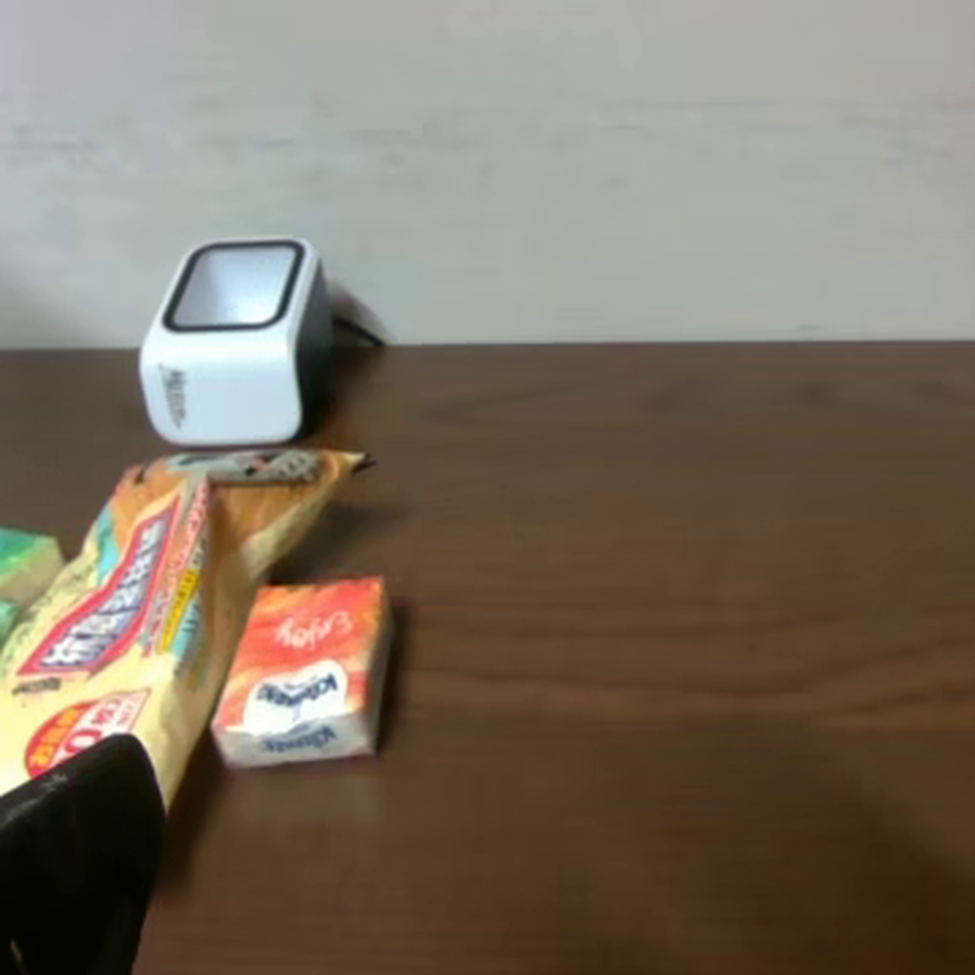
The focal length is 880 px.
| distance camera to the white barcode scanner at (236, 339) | 481 mm |
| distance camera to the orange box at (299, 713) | 292 mm |
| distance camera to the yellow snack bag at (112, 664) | 296 mm |
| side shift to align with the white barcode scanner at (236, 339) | Left 195 mm |
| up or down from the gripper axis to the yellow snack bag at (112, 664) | Down |
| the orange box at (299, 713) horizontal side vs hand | Left |
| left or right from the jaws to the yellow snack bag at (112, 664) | Left |
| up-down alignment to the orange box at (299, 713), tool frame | Down 119 mm |
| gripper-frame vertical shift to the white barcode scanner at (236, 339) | Down 57 mm |
